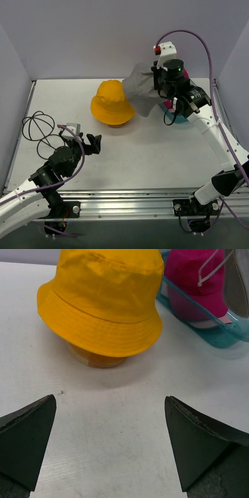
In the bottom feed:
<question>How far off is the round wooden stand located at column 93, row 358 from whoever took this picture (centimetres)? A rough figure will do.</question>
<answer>Around 41 centimetres</answer>
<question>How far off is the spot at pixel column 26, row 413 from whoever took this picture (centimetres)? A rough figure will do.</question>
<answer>Around 10 centimetres</answer>
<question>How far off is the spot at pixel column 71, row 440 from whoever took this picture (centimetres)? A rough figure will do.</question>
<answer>Around 34 centimetres</answer>
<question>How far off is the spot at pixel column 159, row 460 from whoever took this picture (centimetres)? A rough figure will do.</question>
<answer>Around 36 centimetres</answer>
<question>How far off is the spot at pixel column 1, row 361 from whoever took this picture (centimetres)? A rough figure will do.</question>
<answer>Around 38 centimetres</answer>
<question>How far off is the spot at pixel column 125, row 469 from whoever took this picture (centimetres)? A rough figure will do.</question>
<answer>Around 34 centimetres</answer>
